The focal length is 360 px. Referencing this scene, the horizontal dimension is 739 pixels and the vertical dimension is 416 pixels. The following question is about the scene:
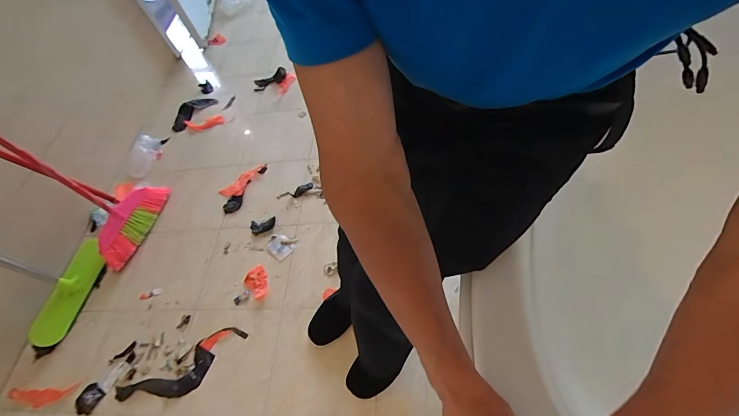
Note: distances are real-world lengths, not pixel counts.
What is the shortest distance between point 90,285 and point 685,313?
151.3 cm

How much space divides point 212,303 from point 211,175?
55.3 cm

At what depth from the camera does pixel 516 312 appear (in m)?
0.433

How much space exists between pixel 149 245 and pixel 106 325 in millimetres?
288

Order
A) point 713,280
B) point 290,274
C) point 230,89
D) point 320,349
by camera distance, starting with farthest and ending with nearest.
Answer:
point 230,89 > point 290,274 > point 320,349 > point 713,280

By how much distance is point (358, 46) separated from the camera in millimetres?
240

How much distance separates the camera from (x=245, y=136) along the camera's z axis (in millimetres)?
1521

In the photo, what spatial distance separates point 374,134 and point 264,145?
4.262ft

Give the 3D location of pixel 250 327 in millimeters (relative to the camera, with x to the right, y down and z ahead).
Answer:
(-358, 359, 1075)

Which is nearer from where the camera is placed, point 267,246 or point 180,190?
point 267,246

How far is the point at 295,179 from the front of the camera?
1342mm

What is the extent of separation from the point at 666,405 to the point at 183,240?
1.356 m

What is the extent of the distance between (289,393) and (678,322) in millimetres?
900

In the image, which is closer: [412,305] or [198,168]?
[412,305]

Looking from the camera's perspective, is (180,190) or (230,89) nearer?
(180,190)

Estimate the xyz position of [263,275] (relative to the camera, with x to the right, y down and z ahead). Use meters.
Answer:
(-0.346, 0.219, 1.160)

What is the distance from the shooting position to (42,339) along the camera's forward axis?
3.490 ft

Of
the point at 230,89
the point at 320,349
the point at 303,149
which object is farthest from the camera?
the point at 230,89

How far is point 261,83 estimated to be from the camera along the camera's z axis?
162.9 cm

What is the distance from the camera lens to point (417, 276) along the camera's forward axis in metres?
0.317

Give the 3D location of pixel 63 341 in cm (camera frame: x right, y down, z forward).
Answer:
(-94.9, 41.2, 110.2)

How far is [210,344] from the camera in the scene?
1052 mm

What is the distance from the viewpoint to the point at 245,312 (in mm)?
1100
